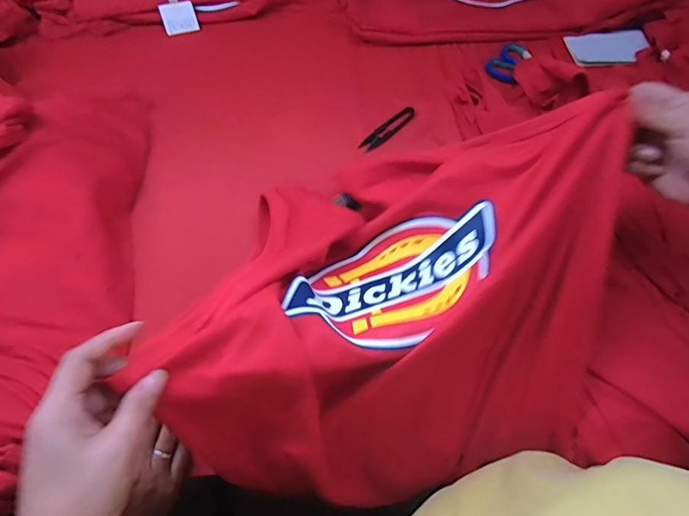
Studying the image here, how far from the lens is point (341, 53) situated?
665 mm

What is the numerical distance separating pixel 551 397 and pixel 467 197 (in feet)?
0.703

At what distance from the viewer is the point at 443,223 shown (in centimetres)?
41.3

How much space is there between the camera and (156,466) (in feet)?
1.371

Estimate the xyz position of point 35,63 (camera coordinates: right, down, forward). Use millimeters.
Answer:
(-487, -307, 694)

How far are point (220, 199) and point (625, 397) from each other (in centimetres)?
51.2

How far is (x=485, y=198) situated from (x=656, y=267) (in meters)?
0.217

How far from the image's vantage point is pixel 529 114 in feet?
1.788

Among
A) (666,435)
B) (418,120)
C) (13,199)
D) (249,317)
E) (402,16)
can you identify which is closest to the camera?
(249,317)

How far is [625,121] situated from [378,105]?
0.363 m

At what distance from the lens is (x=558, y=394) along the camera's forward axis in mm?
416

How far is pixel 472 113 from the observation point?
60.5 cm

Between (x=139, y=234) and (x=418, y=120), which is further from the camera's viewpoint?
(x=418, y=120)

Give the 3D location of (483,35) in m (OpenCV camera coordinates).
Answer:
(0.222, -0.354, 0.683)

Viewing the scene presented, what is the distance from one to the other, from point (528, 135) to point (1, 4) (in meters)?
0.807

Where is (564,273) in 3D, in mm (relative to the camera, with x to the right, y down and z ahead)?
(204, 14, 391)

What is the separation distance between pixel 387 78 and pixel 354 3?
0.473 ft

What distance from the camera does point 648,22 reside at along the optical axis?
2.153 ft

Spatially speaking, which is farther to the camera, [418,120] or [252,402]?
[418,120]

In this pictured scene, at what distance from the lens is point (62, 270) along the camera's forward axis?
48.7cm

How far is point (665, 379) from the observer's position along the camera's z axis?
0.408 meters

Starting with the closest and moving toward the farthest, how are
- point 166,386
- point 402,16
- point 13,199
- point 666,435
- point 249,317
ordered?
point 166,386 → point 249,317 → point 666,435 → point 13,199 → point 402,16

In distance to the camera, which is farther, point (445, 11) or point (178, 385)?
point (445, 11)
